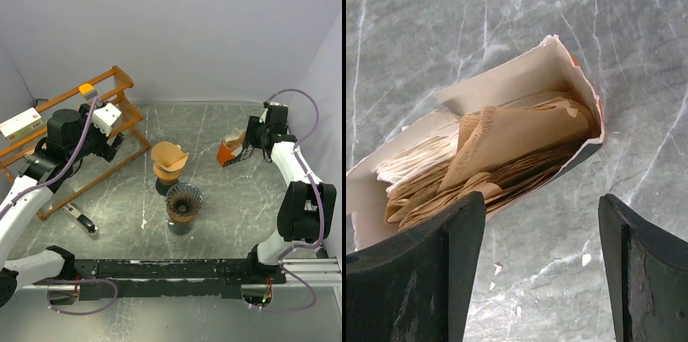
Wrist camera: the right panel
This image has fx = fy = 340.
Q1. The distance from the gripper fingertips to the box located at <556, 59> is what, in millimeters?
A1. About 66 mm

